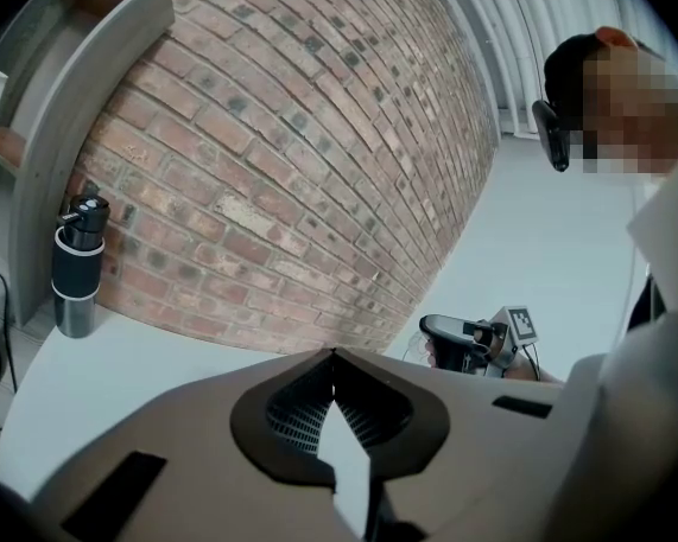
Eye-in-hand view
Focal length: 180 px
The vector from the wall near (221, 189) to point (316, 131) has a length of 241 mm.
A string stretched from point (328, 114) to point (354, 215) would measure 268 mm.
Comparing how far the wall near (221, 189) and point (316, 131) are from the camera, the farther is point (316, 131).
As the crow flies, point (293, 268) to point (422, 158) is 582 mm.
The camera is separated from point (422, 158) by 547 mm.
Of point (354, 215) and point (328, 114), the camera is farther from point (354, 215).
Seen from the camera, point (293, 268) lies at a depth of 461 mm.
